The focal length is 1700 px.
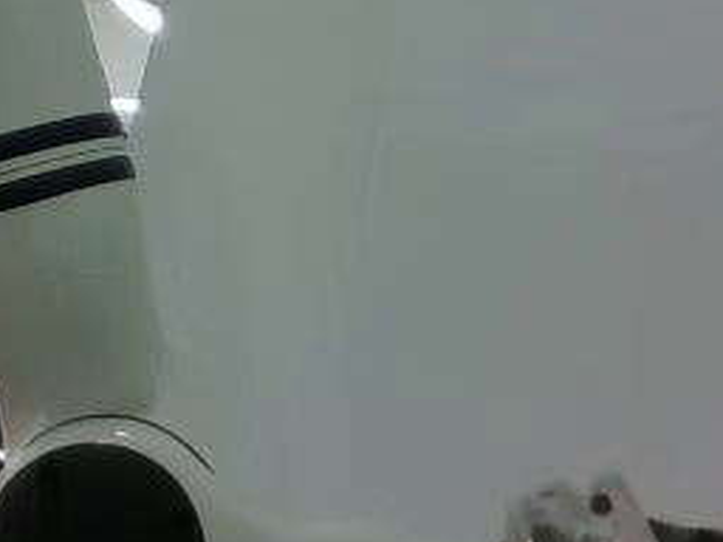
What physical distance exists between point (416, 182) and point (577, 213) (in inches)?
2.77

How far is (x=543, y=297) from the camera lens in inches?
29.20

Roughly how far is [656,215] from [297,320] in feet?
0.525

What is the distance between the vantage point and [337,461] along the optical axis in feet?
2.437

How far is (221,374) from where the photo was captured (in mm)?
752

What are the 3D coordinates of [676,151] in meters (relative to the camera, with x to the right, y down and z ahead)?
(0.134, -0.052, 0.743)

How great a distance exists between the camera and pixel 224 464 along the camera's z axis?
29.46 inches

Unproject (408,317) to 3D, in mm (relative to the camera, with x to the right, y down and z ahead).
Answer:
(20, 20, 746)

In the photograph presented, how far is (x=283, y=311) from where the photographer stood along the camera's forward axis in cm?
75.2

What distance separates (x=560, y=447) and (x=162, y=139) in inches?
8.70

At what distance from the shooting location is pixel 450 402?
2.430ft

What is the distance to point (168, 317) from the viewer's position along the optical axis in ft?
2.487

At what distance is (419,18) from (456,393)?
167 mm

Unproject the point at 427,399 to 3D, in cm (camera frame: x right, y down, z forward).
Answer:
(2.8, 5.5, 74.2)

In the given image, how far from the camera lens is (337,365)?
0.748m

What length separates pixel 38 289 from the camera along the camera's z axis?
0.473 m

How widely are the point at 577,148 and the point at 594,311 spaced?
0.071 m
